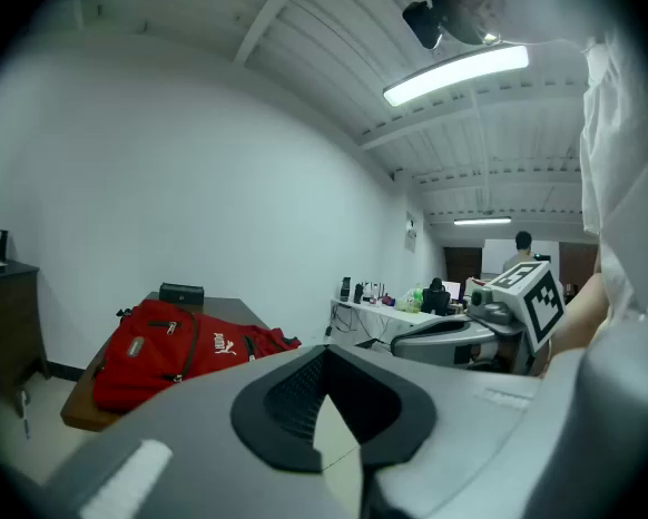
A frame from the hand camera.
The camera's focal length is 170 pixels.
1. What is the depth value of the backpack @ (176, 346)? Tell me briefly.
The estimated depth of the backpack @ (176, 346) from the camera is 24.1 cm.
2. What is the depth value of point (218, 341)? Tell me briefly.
The estimated depth of point (218, 341) from the camera is 33.9 cm.
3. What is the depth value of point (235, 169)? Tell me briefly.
The estimated depth of point (235, 169) from the camera is 105.0 cm.
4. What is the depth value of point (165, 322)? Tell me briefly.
The estimated depth of point (165, 322) from the camera is 28.3 cm.
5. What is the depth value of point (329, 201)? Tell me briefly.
The estimated depth of point (329, 201) from the camera is 164.2 cm.
